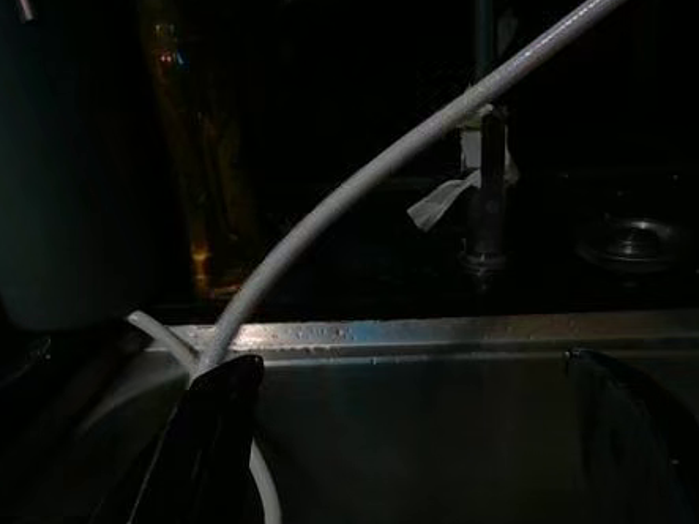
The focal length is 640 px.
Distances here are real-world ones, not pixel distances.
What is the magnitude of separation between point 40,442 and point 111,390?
70mm

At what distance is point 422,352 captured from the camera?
1.348 ft

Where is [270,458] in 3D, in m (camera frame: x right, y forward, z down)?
(-0.056, 0.455, 0.140)

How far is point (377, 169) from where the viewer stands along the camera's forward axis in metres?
0.330

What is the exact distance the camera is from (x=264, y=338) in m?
0.435

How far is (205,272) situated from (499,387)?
0.224m

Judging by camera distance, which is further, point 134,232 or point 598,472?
point 134,232

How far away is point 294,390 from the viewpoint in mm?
428

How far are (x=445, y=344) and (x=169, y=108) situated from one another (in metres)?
0.233

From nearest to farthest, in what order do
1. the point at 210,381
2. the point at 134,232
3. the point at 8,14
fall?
1. the point at 210,381
2. the point at 8,14
3. the point at 134,232

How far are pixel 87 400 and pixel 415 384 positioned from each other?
21.1cm

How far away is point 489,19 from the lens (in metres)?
0.391

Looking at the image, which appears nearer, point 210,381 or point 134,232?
point 210,381

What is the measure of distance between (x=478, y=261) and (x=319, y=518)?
22.7cm

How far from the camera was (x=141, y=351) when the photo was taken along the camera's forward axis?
1.477ft

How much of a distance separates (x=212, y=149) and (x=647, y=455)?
0.381 metres

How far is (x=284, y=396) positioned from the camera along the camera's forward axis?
1.414ft

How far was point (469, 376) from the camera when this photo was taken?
1.341 feet

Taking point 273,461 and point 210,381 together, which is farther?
point 273,461

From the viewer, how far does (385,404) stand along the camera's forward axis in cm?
42.5

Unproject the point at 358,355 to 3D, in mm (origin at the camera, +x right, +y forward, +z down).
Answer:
(6, 416, 60)

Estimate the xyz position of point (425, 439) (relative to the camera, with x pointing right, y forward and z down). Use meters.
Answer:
(0.052, 0.433, 0.121)

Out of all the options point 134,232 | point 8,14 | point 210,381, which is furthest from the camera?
point 134,232
